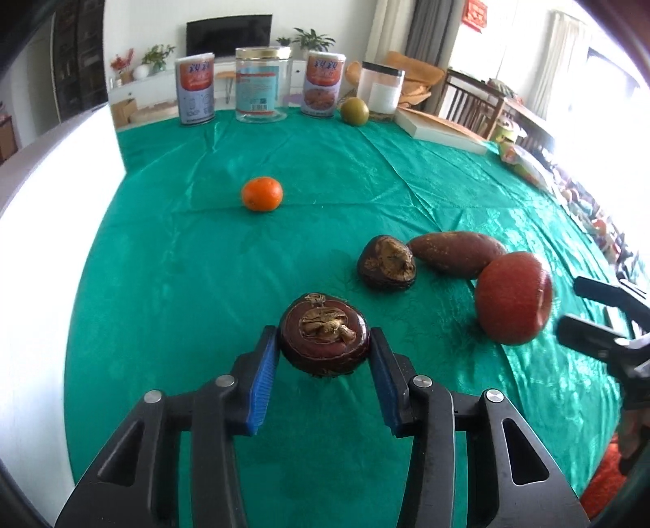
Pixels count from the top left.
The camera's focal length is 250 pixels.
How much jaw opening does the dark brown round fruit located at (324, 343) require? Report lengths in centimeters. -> 4.0 centimeters
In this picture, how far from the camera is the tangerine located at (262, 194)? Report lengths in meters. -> 0.191 meters
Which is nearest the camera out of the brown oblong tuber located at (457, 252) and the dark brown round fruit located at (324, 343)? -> the dark brown round fruit
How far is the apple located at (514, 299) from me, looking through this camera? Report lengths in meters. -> 0.123 meters
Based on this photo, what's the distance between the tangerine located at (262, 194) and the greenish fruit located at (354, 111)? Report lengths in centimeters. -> 27.6 centimeters
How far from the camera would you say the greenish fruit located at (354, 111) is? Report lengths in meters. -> 0.352 meters
